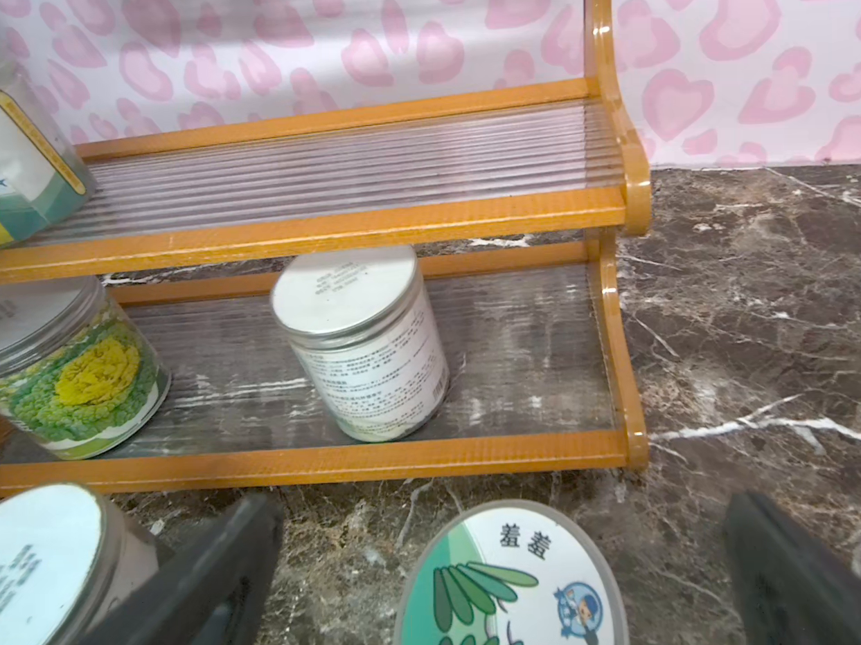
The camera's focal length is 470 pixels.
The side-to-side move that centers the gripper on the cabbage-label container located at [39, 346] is 273 mm to the left.
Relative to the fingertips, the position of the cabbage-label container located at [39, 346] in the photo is higher.
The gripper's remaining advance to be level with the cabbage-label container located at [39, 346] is 161 mm.
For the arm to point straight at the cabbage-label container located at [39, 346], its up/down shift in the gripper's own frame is 80 mm down.
